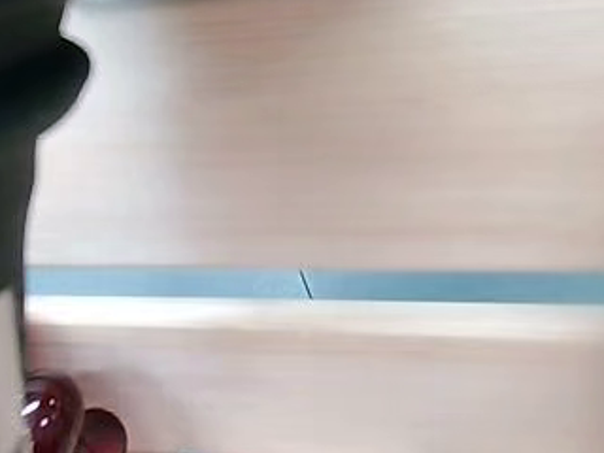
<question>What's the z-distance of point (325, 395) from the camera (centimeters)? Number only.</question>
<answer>15.7</answer>
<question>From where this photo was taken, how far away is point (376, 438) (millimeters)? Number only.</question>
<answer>165</answer>
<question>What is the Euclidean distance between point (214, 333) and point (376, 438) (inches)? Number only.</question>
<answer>2.1</answer>
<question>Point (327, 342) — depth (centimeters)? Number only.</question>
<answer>14.6</answer>
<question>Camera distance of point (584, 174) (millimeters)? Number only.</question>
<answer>122</answer>
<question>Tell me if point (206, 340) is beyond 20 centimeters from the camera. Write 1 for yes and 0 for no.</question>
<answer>0</answer>
